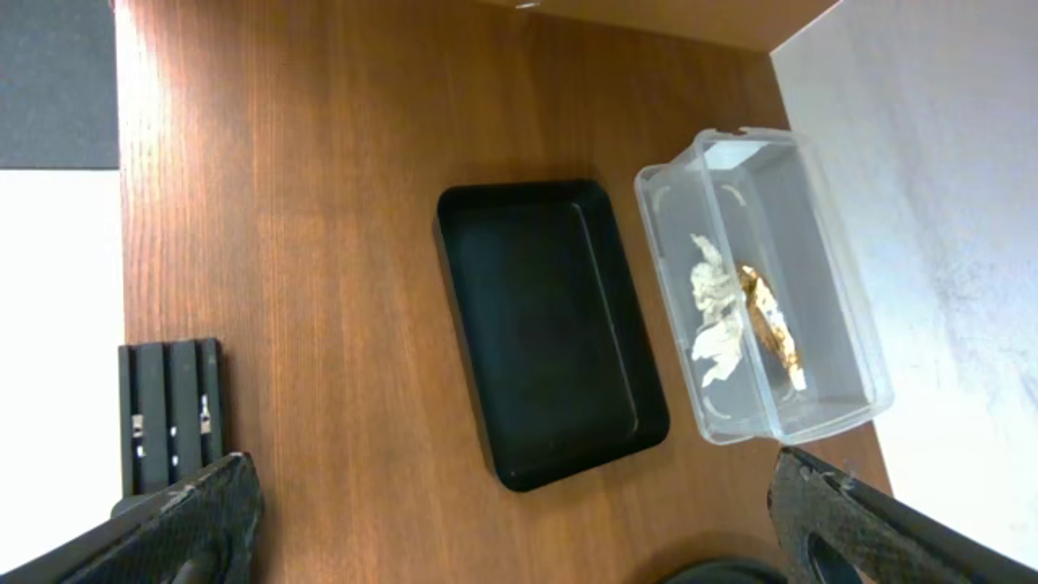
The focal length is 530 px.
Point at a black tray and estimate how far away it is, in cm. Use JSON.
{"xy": [557, 351], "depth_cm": 52.3}
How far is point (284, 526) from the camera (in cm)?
39.4
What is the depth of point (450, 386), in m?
0.471
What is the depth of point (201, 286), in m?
0.409
